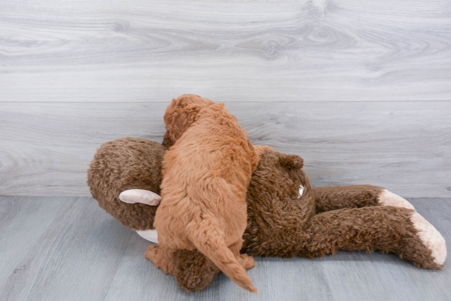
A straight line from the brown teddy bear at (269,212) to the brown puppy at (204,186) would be 17.9cm long.
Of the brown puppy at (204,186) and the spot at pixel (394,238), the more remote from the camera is the spot at pixel (394,238).
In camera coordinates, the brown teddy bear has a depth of 79.7cm.
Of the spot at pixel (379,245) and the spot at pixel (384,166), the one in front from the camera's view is the spot at pixel (379,245).
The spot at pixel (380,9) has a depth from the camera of 88.7cm.
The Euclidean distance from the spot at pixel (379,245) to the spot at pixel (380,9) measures 49.5cm.
